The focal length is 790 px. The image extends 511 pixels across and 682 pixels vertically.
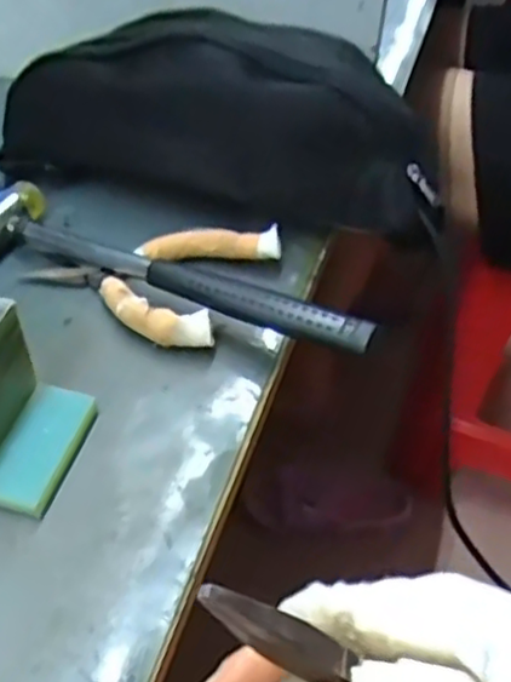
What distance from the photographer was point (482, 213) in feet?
3.03

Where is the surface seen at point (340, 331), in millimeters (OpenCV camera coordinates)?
(41, -5, 386)

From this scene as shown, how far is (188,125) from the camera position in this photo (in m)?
0.47

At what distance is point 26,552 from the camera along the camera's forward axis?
1.101 feet

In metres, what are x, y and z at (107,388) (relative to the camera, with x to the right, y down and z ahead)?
(-0.077, 0.024, 0.406)

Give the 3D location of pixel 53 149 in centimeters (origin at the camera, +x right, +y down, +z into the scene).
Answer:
(-13.2, -12.5, 51.5)

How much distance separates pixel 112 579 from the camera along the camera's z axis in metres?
0.33

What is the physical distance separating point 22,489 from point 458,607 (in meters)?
0.20

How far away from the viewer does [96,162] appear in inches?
19.93

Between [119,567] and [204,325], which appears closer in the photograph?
[119,567]

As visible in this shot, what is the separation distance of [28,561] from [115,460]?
61 millimetres

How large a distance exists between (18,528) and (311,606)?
0.17 m

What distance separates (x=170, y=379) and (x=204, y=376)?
0.69 inches

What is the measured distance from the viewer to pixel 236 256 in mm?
466

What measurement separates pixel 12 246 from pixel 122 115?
0.11 meters

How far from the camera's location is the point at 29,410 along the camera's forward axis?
1.232 ft

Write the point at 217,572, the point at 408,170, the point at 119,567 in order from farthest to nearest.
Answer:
1. the point at 217,572
2. the point at 408,170
3. the point at 119,567

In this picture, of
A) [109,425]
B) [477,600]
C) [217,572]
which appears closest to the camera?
[477,600]

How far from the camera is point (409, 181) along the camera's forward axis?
451 millimetres

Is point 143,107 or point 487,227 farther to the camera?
point 487,227

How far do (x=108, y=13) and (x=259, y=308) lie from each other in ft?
0.99

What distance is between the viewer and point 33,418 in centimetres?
37.3
